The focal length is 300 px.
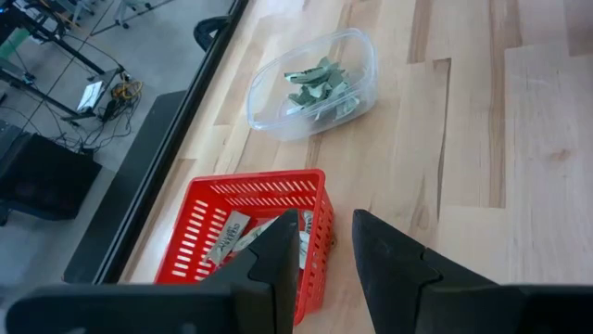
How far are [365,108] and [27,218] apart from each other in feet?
10.258

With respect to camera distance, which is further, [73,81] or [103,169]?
[73,81]

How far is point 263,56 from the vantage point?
45.1 cm

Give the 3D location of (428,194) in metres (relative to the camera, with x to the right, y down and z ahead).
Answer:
(0.105, 0.019, 0.243)

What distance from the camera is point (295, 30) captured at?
44.3cm

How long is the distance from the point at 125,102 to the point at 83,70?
1.188 metres

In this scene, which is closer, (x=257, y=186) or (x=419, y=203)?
(x=419, y=203)

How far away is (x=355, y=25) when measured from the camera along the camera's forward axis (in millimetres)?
384

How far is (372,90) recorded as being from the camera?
0.995ft

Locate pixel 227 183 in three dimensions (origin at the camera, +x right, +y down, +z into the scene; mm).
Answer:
(-69, 12, 288)

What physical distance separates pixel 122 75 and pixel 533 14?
3.172 m

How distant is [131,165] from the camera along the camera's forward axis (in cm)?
203.0

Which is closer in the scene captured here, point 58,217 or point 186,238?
point 186,238

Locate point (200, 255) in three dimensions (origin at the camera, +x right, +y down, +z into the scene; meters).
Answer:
(-0.098, 0.084, 0.297)

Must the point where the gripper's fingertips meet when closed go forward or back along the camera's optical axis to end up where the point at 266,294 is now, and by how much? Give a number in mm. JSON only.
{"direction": "back", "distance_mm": 57}

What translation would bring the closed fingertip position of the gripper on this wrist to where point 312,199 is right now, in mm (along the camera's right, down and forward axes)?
(2, 6, 159)

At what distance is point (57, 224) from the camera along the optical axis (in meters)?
2.117

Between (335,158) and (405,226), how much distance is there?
0.322 ft

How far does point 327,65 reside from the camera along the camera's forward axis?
1.125ft

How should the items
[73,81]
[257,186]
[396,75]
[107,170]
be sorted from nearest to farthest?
[257,186], [396,75], [107,170], [73,81]

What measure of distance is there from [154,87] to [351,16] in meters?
2.458

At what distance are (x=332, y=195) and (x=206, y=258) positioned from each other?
0.458 feet

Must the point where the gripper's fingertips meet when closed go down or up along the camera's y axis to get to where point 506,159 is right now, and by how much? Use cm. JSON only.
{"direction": "up", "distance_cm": 2.8}

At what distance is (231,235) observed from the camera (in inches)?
12.02

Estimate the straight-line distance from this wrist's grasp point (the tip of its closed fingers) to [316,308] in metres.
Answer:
0.153

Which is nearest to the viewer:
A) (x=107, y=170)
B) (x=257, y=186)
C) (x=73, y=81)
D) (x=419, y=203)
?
(x=419, y=203)

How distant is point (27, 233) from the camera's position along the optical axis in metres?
2.288
